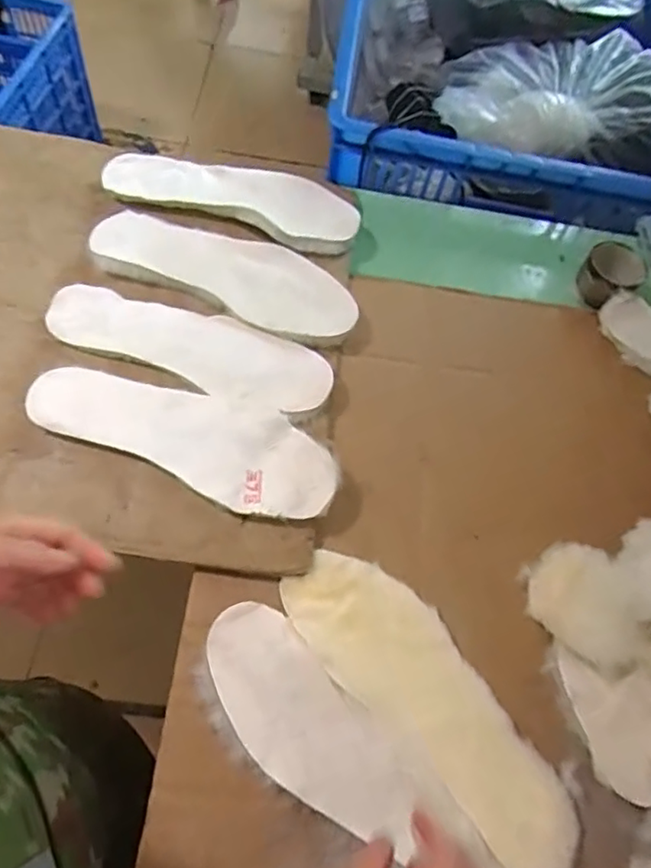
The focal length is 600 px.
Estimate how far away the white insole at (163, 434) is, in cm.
53.0
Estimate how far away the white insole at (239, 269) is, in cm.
61.7
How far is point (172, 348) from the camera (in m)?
0.57
